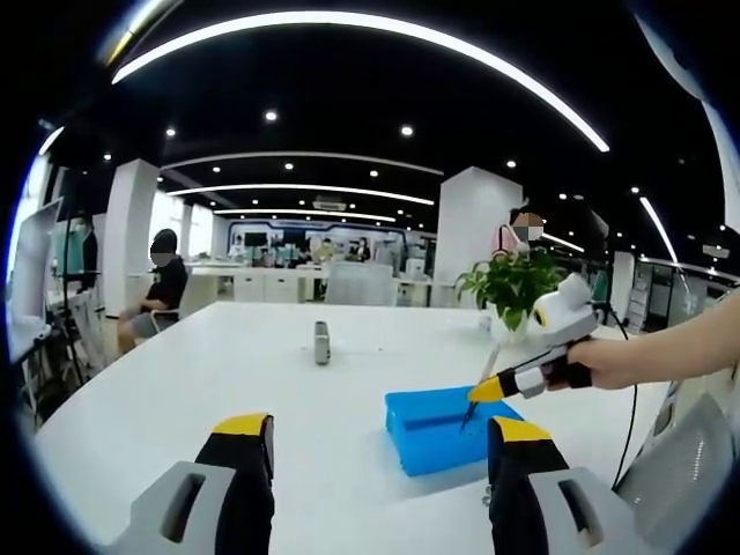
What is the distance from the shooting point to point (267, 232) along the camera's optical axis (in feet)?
15.732

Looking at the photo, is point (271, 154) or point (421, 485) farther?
point (271, 154)

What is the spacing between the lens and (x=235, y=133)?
222.3 cm

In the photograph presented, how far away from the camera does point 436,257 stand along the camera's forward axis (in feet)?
12.365

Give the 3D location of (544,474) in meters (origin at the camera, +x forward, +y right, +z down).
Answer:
(0.048, 0.050, 0.054)

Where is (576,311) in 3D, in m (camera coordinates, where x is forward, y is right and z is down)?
(0.218, 0.223, 0.013)

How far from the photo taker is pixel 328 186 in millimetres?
4415

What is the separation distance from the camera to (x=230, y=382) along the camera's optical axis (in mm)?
372

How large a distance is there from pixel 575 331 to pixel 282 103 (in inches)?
119.57

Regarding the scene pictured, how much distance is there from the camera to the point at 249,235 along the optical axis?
4645 millimetres

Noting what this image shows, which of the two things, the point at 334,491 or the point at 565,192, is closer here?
the point at 334,491

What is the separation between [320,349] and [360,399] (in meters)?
0.157

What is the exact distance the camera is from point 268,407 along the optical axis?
328mm

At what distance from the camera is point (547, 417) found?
328 mm

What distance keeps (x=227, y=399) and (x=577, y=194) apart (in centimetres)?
483.2

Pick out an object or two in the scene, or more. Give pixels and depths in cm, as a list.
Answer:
- potted plant [509, 290]: 68.8 cm
- container [428, 434]: 30.8 cm

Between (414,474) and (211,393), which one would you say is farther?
(211,393)

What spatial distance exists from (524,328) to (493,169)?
10.934ft
